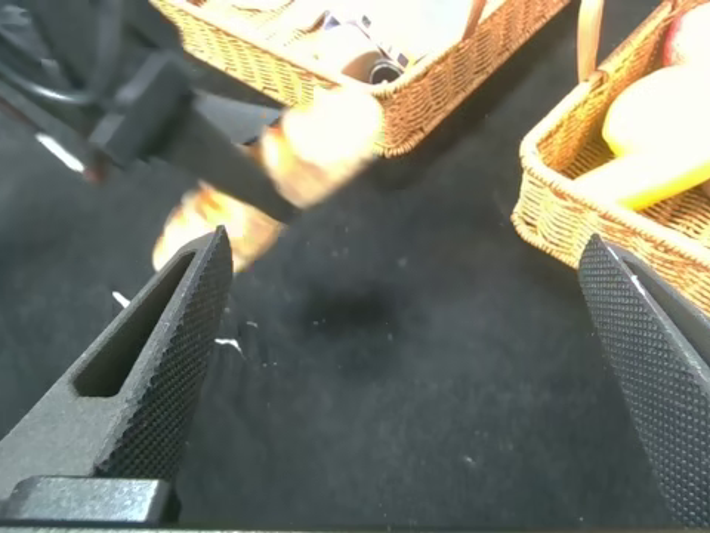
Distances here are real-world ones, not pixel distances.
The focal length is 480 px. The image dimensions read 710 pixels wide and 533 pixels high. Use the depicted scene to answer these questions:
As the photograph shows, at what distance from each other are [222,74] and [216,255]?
0.469 meters

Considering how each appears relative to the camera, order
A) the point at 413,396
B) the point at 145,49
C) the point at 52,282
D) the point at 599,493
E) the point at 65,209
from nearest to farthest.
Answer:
the point at 145,49 → the point at 599,493 → the point at 413,396 → the point at 52,282 → the point at 65,209

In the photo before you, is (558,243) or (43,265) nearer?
(558,243)

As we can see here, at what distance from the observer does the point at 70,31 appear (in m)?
0.199

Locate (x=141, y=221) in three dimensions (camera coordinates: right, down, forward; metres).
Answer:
(-0.183, -0.039, 0.418)

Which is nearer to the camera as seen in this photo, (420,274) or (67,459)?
(67,459)

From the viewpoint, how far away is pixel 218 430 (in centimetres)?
30.1

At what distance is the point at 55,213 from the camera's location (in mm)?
443

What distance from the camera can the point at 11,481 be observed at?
6.8cm

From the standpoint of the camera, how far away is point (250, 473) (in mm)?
283

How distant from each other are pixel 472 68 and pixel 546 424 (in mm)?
290

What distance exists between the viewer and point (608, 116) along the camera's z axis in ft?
1.081

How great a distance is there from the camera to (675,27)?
0.342 meters

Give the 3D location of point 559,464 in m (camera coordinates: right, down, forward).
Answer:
(0.110, 0.106, 0.252)

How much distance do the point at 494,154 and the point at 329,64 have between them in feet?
0.506

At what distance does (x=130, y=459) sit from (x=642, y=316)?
0.094m

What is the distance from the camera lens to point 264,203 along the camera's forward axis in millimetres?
235

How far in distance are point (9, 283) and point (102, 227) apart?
8.6 centimetres

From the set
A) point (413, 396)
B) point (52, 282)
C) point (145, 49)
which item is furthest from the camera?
point (52, 282)

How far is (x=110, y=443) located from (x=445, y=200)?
0.321 m

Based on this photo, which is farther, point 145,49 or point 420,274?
point 420,274

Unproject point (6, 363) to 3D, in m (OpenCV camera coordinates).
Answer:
(-0.259, 0.072, 0.361)

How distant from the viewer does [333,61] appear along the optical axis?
0.397 metres
